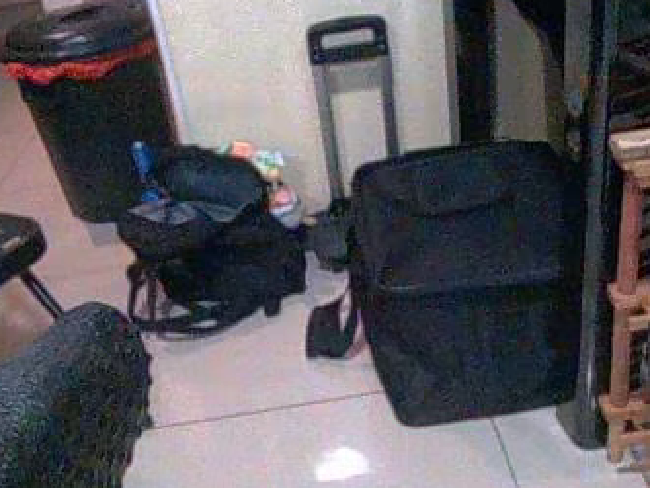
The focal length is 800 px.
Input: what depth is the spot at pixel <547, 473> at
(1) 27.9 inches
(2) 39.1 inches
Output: (2) 39.1 inches
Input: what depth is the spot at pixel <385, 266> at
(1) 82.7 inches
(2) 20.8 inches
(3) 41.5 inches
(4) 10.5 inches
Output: (3) 41.5 inches
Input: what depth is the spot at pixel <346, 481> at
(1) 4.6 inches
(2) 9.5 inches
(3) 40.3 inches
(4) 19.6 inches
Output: (3) 40.3 inches
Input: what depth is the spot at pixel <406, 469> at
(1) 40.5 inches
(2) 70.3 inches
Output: (1) 40.5 inches
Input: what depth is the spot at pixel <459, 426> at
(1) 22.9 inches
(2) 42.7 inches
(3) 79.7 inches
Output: (2) 42.7 inches
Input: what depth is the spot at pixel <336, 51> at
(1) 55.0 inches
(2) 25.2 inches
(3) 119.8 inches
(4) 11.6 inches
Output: (1) 55.0 inches
